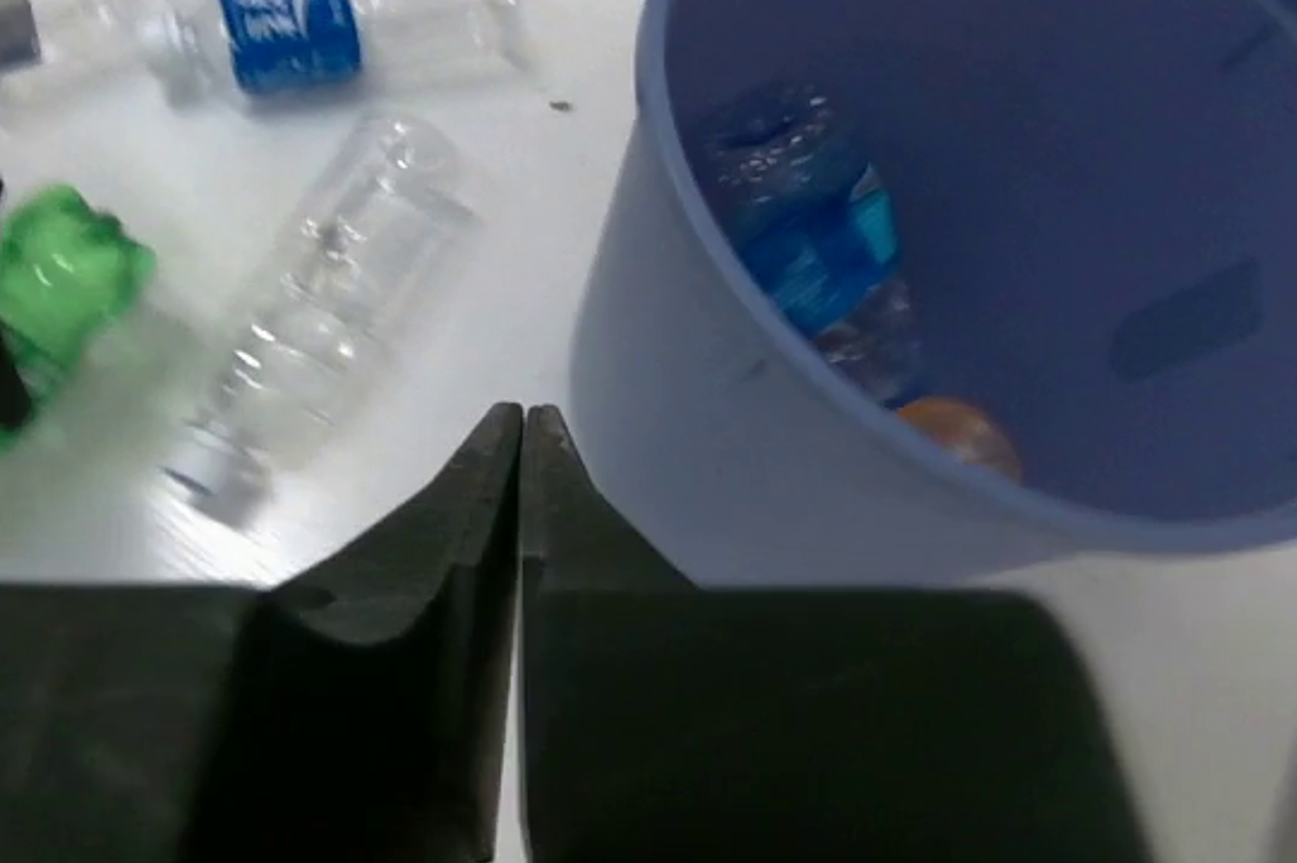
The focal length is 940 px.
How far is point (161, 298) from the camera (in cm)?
48.0
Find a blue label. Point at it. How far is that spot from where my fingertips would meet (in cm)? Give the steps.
Where the fingertips would meet: at (523, 425), depth ≈ 14.9 cm
Blue label: at (291, 25), depth ≈ 50.3 cm
Forward = object depth - fingertip depth = 50.3 - 14.9 = 35.4 cm
Right of the fingertips ≈ -13.9 cm
Down from the fingertips ≈ -16.9 cm
Total distance = √(forward² + right² + down²) = √(35.4² + (-13.9)² + (-16.9)²) = 41.6 cm
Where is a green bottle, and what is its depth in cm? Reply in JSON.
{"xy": [68, 274], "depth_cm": 39.3}
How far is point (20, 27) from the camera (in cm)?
32.4
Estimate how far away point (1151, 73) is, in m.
0.34
